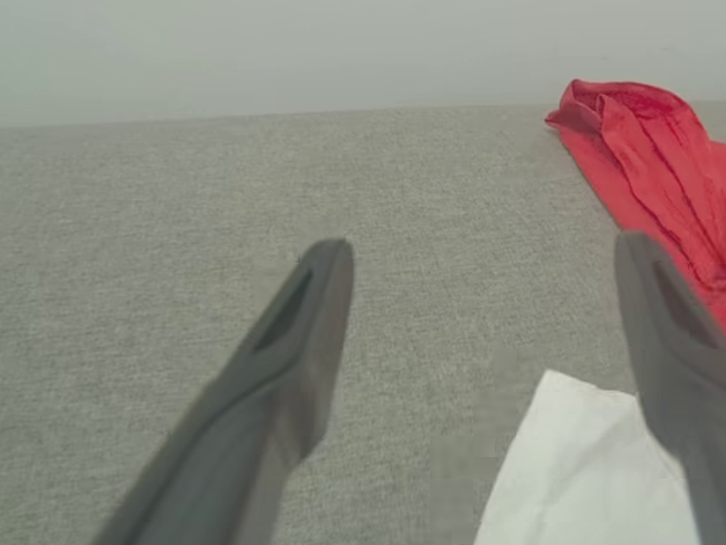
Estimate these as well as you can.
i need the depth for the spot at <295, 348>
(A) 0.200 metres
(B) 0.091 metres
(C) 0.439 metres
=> (B)
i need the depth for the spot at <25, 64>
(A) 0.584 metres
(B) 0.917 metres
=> (A)
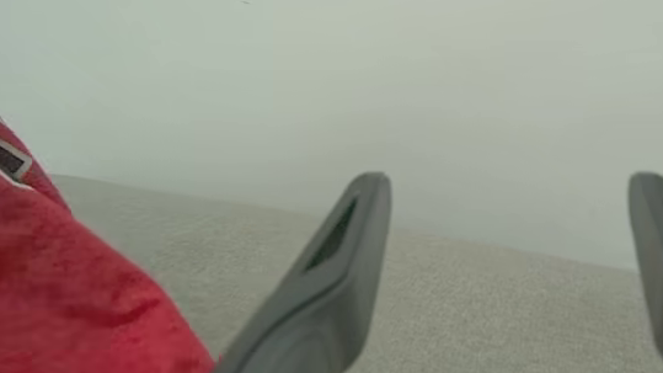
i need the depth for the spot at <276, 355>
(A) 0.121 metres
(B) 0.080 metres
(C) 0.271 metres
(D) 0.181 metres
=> (B)
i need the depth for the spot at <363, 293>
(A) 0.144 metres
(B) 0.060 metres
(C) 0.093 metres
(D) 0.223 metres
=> (C)
